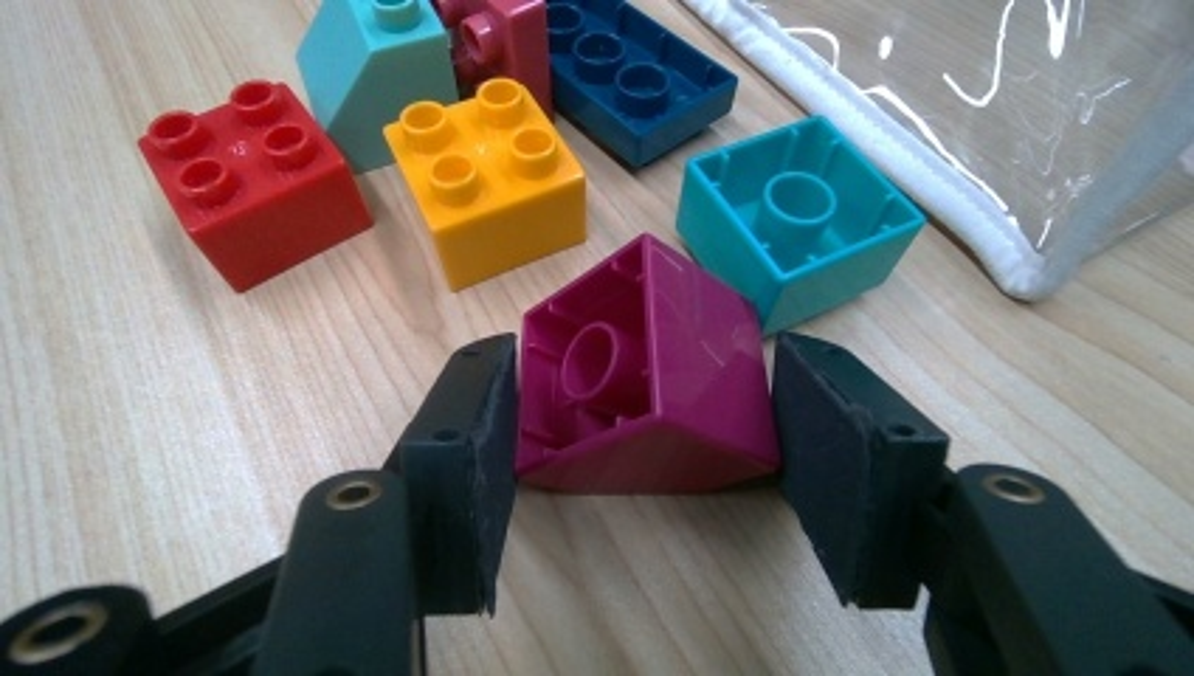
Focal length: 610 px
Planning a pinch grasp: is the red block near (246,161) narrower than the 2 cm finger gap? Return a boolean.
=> false
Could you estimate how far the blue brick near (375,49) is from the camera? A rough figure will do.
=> 12 cm
